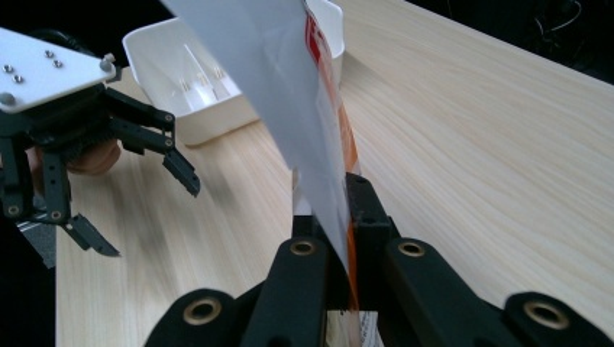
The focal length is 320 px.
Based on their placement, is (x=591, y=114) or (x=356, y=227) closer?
(x=356, y=227)

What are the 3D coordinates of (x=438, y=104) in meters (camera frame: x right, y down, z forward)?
(0.155, -0.081, 0.370)

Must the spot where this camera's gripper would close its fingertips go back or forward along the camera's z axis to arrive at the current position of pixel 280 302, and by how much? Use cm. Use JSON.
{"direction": "back", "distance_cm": 5.7}

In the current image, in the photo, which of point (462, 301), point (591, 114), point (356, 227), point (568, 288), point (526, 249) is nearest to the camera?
point (462, 301)

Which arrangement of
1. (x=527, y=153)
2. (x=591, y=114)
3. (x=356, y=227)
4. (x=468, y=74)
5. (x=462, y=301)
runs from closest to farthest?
(x=462, y=301) < (x=356, y=227) < (x=527, y=153) < (x=591, y=114) < (x=468, y=74)

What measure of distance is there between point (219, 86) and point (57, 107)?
0.240 meters

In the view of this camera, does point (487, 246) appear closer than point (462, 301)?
No

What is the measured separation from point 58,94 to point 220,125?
0.574 feet

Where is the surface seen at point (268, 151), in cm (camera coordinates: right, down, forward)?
(-4.2, -2.4, 34.8)

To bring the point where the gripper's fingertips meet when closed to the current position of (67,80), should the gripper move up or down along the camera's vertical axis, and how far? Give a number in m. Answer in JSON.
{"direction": "up", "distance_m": 0.063}

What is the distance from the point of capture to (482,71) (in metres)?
0.406

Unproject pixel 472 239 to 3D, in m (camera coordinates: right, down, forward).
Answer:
(0.134, 0.053, 0.252)

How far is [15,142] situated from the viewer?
21.3cm

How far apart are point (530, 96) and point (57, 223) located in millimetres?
472

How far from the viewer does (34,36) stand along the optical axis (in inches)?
8.07

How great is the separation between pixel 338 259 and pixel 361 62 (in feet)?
1.376

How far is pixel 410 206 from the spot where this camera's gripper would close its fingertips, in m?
0.188

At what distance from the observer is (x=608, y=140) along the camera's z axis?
0.305 m

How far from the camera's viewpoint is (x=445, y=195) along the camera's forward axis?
28.2cm

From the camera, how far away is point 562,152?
0.990 ft

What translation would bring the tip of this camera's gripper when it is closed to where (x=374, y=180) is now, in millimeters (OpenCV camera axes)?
(56, 0, 191)

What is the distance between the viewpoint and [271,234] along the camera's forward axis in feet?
0.905

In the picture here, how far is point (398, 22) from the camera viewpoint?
1.710 ft

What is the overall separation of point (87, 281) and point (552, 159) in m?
0.435

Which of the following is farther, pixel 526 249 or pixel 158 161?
pixel 158 161

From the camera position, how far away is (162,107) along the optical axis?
384 millimetres

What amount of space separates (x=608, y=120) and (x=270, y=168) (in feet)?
1.163
